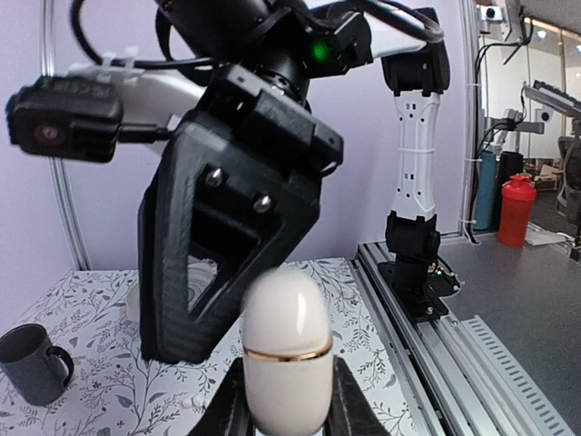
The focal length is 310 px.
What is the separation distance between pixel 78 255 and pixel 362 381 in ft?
2.460

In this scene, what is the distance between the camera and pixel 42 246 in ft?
1.876

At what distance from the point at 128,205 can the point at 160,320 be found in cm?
69.3

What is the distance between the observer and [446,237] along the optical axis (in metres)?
0.718

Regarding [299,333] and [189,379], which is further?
[189,379]

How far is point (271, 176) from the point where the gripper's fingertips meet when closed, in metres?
0.070

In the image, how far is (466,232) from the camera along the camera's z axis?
70.7 centimetres

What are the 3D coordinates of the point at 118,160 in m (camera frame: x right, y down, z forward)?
(-0.399, -0.127, 0.650)

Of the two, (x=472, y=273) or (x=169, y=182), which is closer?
(x=169, y=182)

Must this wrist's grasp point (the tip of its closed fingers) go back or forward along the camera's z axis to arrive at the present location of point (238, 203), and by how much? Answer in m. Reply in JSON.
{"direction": "forward", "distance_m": 0.020}

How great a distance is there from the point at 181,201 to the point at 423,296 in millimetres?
486

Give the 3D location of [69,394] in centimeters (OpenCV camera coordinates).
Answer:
(-30.1, 24.9, 30.3)

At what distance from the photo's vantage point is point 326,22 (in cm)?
18.5

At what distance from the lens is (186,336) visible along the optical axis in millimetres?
89

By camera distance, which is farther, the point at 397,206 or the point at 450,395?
the point at 397,206

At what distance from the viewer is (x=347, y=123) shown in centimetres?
65.1

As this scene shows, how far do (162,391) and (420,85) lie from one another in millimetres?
545

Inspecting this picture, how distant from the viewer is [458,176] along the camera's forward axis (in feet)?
2.249

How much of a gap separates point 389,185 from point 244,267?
0.652m

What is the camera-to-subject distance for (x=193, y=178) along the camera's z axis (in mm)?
100

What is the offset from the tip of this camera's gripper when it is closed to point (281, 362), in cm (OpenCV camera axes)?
(-0.2, -2.1, -3.4)

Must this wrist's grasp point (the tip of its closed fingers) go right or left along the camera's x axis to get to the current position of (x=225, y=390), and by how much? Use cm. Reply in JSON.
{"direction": "left", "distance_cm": 1.7}

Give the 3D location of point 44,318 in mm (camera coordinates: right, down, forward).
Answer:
(-493, 211, 468)

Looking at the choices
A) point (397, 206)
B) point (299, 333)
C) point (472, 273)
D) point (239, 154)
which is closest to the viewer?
point (299, 333)

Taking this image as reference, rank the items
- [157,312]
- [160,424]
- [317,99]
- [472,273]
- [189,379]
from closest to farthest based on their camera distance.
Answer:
1. [157,312]
2. [160,424]
3. [189,379]
4. [472,273]
5. [317,99]

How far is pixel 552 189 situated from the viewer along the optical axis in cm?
283.7

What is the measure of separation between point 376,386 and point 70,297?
2.052 feet
